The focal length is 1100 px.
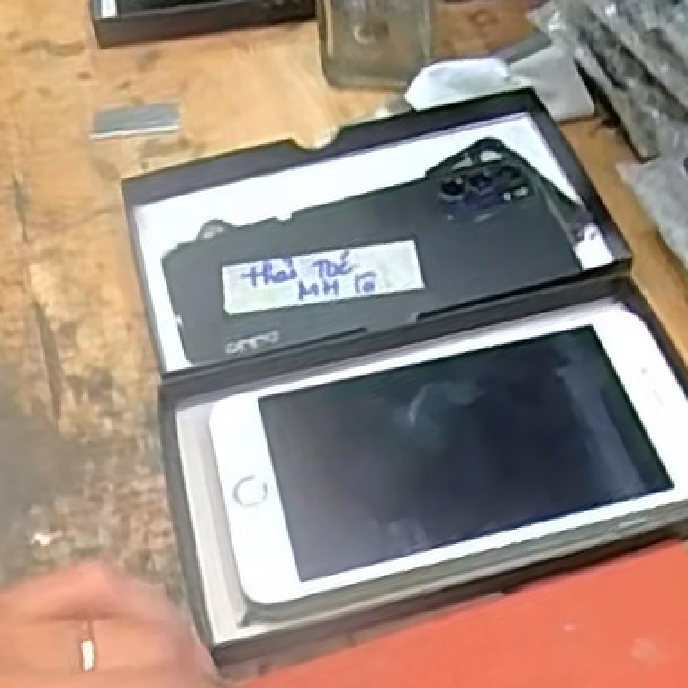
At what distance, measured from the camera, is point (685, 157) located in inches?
14.54

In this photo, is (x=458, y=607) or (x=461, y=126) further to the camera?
(x=461, y=126)

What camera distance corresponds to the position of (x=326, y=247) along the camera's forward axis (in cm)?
43.1

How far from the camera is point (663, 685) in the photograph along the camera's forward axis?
1.057 feet

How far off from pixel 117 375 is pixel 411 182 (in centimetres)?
14.2

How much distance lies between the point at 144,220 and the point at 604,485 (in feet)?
0.693

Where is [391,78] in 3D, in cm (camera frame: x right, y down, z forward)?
(2.2, -12.0, 49.0)

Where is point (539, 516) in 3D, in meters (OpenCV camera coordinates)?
(0.060, 0.053, 0.346)

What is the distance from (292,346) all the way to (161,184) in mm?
106

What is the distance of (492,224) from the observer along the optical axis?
1.409ft

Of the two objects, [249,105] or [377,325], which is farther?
[249,105]

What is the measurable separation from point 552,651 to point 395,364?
4.31 inches

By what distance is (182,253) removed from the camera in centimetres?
43.7

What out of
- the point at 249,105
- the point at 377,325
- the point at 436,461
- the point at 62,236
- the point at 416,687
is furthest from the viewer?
the point at 249,105

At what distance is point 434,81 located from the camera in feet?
1.510

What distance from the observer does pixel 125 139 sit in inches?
18.92

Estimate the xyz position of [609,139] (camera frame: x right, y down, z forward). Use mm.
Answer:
(114, -88, 465)

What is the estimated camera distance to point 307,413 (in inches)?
14.88

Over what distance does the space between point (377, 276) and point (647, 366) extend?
0.348 feet

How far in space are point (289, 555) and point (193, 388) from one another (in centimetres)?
7.5

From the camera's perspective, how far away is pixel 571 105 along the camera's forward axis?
46.7 cm

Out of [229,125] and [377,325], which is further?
[229,125]

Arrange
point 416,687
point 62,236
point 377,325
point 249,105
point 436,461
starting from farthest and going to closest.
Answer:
point 249,105 > point 62,236 > point 377,325 > point 436,461 > point 416,687
